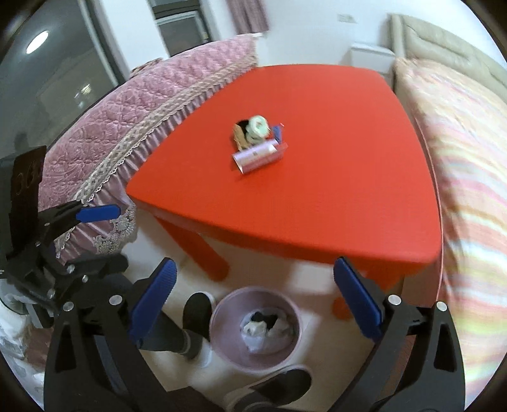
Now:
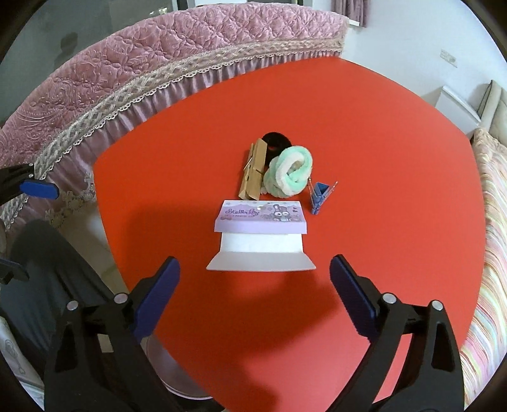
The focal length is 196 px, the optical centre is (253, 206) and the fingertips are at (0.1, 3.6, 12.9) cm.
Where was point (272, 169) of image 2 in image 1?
[248, 130]
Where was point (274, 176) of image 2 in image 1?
[251, 132]
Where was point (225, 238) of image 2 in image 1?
[243, 168]
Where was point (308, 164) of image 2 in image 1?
[264, 121]
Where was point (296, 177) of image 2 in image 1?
[262, 128]
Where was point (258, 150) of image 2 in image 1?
[237, 128]
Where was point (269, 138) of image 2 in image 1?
[239, 123]
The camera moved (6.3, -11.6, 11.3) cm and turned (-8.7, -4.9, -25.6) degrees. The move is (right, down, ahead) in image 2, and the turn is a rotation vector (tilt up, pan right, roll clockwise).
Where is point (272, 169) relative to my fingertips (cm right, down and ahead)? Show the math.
In image 1: (248, 130)
Lens distortion: too large to triangulate
Depth ≈ 15.4 cm
Right of the camera = (x - centre x) × depth / focal length = (272 - 253) × 15.4 / 196 = 1.5 cm
Down from the camera = (y - centre y) × depth / focal length = (169 - 206) × 15.4 / 196 = -2.9 cm
Offset = (right, down, depth) - fingertips = (1.5, -2.9, 15.4) - (0.1, 3.6, 12.9) = (1.4, -6.5, 2.5) cm
Between the fingers? no
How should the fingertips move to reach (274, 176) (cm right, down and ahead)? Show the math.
In image 1: (251, 132)
Lens distortion: too large to triangulate
Depth ≈ 15.0 cm
Right of the camera = (x - centre x) × depth / focal length = (274 - 253) × 15.0 / 196 = 1.6 cm
Down from the camera = (y - centre y) × depth / focal length = (176 - 206) × 15.0 / 196 = -2.3 cm
Offset = (right, down, depth) - fingertips = (1.6, -2.3, 15.0) - (0.1, 3.6, 12.9) = (1.5, -5.9, 2.1) cm
Between the fingers? no
